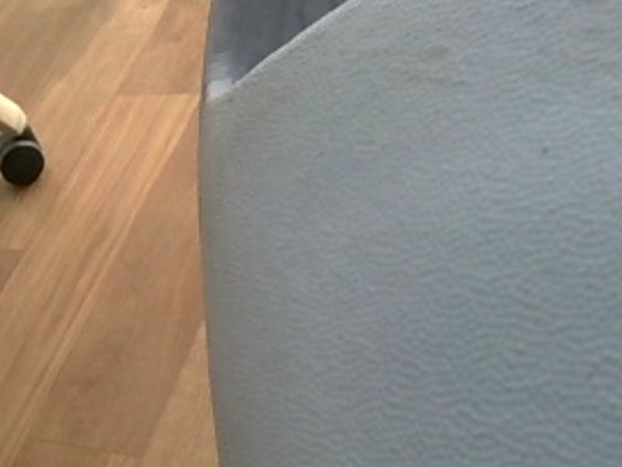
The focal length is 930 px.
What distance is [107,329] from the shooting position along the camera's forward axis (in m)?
0.848

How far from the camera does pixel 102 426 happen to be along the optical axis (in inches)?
30.30

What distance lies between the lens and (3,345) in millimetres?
866

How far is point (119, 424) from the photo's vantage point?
76.8 cm

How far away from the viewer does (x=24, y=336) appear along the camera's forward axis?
869 millimetres
